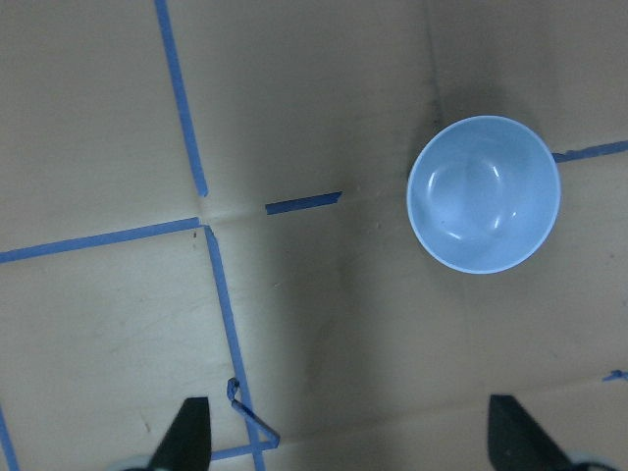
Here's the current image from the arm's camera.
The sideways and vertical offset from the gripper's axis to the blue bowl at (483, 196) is 15 centimetres to the right and 7 centimetres up.
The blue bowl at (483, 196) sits 32 centimetres from the gripper's fingertips.
